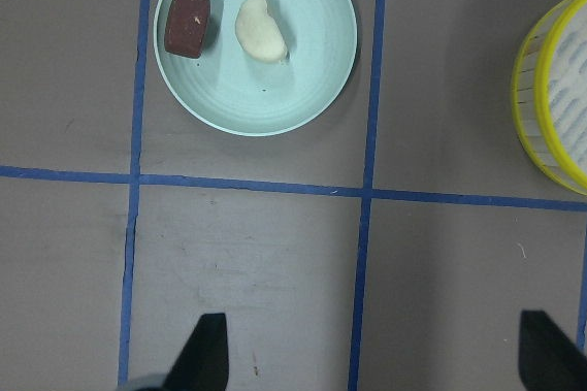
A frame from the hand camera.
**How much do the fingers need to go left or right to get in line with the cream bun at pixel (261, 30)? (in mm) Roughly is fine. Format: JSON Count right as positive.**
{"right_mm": -80}

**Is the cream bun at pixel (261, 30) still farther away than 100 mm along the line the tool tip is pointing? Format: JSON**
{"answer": true}

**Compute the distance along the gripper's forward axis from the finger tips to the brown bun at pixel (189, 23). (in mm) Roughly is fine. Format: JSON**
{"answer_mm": 305}

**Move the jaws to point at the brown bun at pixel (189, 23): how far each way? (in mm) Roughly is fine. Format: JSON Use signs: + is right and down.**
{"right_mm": -148, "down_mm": -147}

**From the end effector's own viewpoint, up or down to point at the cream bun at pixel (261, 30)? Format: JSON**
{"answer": "up"}

